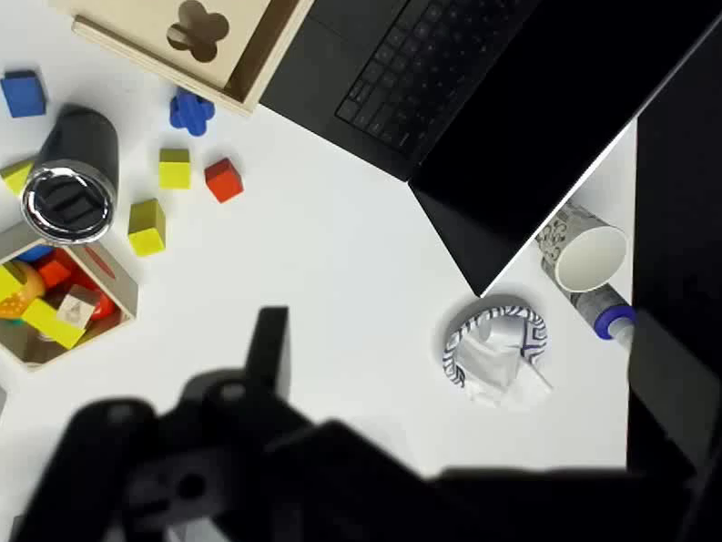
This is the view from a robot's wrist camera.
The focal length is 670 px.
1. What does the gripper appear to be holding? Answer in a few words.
Nothing that can be seen
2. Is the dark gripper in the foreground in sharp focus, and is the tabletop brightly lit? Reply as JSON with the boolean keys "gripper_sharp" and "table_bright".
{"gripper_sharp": false, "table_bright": true}
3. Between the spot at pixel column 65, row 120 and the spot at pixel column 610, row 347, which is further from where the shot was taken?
spot at pixel column 610, row 347
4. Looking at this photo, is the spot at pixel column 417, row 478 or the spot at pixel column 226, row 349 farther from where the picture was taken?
spot at pixel column 226, row 349
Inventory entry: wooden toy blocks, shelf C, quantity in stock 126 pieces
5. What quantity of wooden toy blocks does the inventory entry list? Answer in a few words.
126 pieces
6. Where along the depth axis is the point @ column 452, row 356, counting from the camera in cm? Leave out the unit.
88.8
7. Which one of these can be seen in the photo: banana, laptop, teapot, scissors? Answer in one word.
Laptop
